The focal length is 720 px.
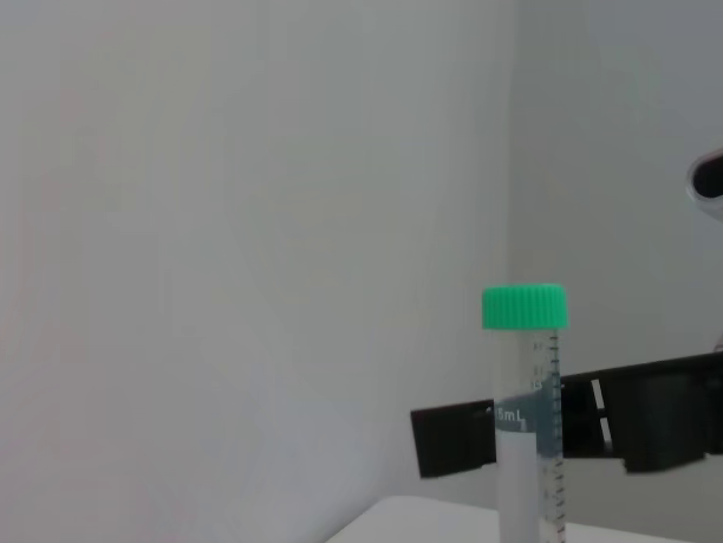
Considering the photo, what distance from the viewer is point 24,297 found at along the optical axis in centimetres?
39.3

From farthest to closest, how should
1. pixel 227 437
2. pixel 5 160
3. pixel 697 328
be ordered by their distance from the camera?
pixel 697 328
pixel 227 437
pixel 5 160

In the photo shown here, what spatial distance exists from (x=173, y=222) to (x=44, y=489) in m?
0.180

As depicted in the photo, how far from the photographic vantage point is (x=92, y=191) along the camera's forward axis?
428 millimetres

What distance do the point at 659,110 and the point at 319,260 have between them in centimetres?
52.2

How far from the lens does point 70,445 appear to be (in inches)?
16.53

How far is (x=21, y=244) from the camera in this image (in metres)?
0.391

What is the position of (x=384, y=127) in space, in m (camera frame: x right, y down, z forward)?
(0.023, -0.144, 0.720)

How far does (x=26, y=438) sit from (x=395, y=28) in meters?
0.525

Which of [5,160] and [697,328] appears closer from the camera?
[5,160]

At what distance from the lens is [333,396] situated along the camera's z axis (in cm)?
65.2

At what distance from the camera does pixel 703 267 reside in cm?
87.3

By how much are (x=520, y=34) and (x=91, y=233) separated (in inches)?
29.53

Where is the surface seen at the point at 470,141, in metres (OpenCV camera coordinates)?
(0.136, -0.163, 0.901)

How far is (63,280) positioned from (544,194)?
2.346ft

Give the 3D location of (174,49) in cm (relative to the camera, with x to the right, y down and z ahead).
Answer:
(-12.5, -14.8, 48.1)

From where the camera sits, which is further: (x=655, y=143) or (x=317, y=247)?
(x=655, y=143)

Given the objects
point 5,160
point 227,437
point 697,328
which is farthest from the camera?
point 697,328

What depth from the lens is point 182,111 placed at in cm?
48.9

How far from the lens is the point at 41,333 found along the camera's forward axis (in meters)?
0.402

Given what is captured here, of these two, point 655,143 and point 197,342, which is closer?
point 197,342

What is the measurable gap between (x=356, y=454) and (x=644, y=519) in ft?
1.476

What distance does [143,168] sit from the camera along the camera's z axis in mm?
460
